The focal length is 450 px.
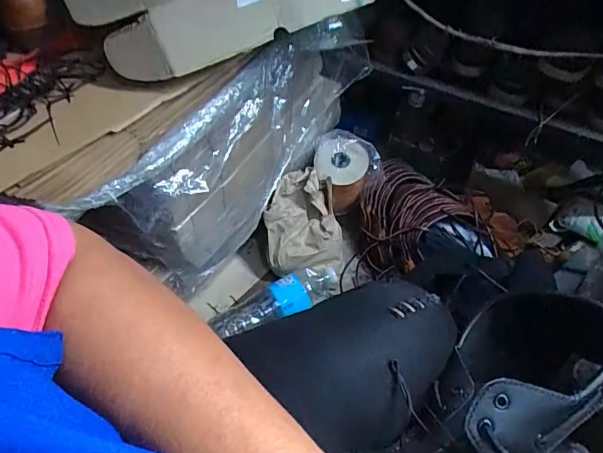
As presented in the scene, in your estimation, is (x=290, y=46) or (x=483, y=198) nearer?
(x=290, y=46)

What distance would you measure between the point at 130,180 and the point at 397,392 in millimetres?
328

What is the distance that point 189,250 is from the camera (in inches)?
24.32

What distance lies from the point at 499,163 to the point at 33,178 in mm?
807

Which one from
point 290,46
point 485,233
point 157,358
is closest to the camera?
point 157,358

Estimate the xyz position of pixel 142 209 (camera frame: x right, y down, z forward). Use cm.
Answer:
(-18.3, -2.0, 51.5)

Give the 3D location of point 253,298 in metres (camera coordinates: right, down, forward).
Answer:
(-0.086, 0.128, 0.799)

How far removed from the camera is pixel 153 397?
8.56 inches

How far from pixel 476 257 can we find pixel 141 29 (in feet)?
2.147

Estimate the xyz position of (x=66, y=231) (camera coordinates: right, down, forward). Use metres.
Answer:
(-0.131, 0.003, 0.249)

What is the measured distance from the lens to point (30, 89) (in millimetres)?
491

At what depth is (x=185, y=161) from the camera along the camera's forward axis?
1.664 ft

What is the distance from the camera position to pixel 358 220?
934mm

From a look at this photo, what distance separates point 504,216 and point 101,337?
75.5 cm

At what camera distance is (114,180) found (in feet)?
1.461

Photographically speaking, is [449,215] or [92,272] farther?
[449,215]

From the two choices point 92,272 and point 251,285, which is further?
point 251,285

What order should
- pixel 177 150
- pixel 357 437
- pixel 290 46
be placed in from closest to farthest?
pixel 357 437 → pixel 177 150 → pixel 290 46

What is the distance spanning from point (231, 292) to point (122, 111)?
467 mm

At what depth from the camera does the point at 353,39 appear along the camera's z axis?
2.226 feet

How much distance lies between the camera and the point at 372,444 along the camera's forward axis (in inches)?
12.92

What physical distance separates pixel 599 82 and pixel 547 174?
0.245m

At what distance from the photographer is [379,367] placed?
1.122ft
